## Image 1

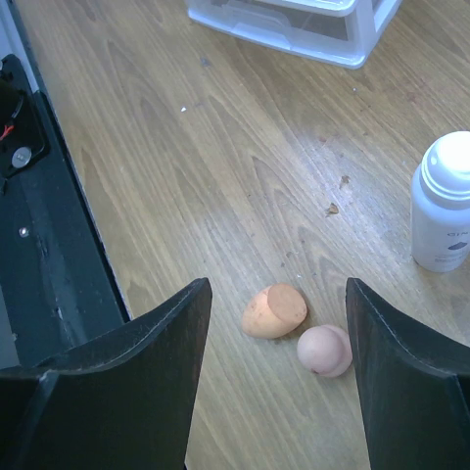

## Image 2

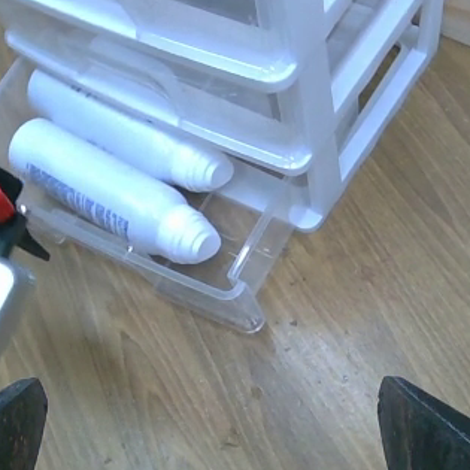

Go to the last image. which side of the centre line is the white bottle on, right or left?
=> Left.
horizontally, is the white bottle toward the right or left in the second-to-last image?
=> Right.
